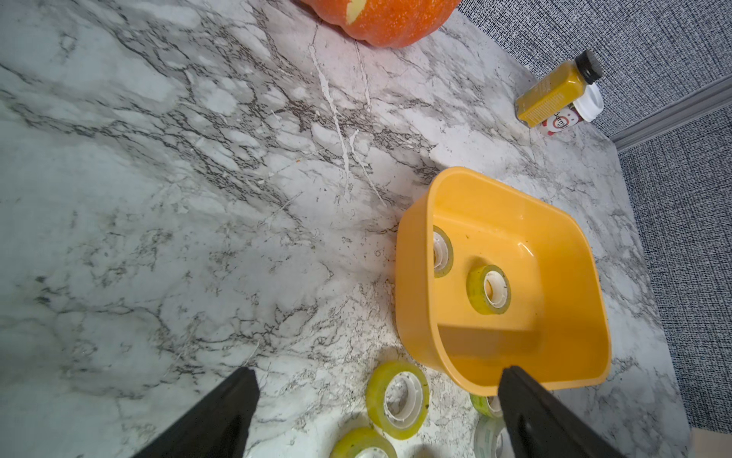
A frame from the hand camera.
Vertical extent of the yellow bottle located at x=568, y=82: 0.099 metres.
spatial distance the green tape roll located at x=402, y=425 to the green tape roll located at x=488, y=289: 0.150 metres.
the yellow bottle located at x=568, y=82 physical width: 0.048 metres.
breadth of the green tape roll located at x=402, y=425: 0.048 metres.
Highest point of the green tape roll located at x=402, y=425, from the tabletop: 0.017 metres.
